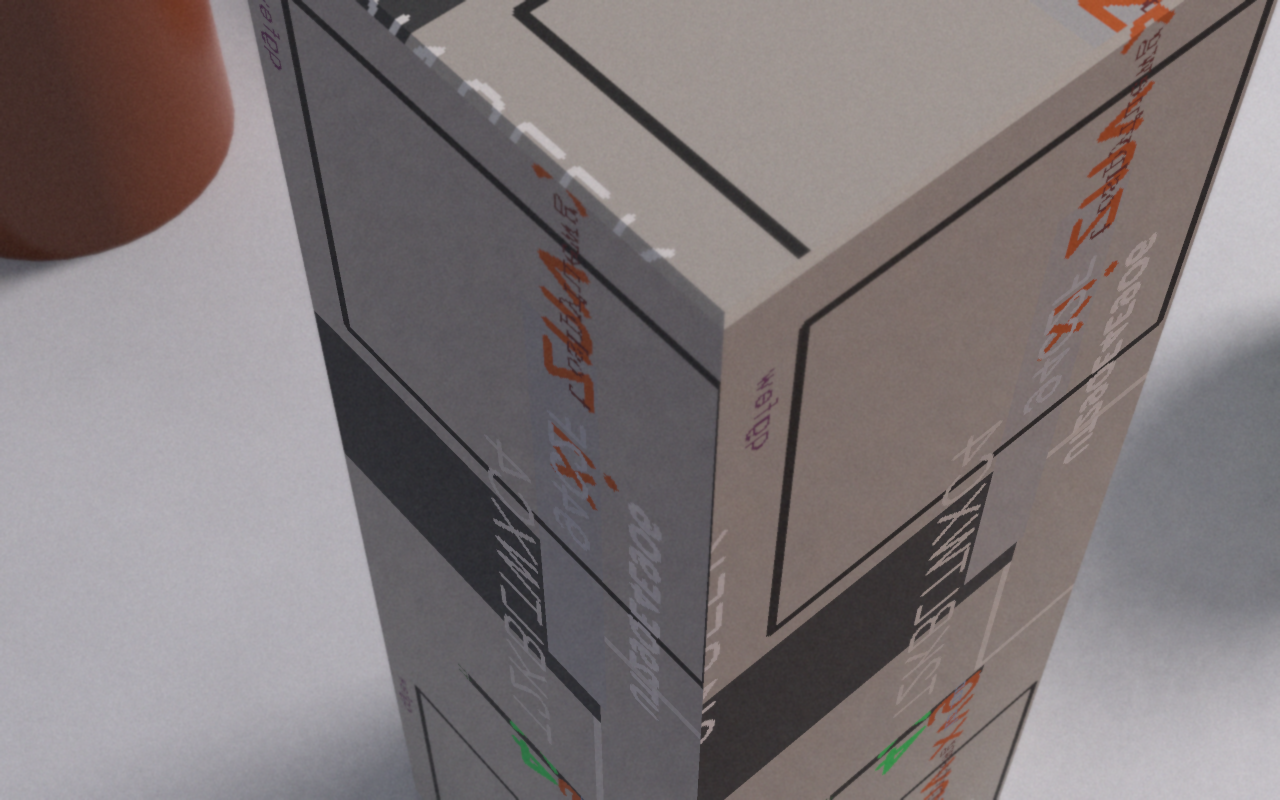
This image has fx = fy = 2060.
pixel x=529, y=184 or pixel x=918, y=723 nearer camera:
pixel x=529, y=184
depth separation pixel x=1017, y=67 to pixel x=433, y=767:
16 cm
farthest of pixel x=167, y=180 and pixel x=309, y=106:
pixel x=167, y=180
pixel x=658, y=125 distance from viewpoint:
17 cm
Distance (pixel x=1017, y=67, pixel x=309, y=106):
7 cm
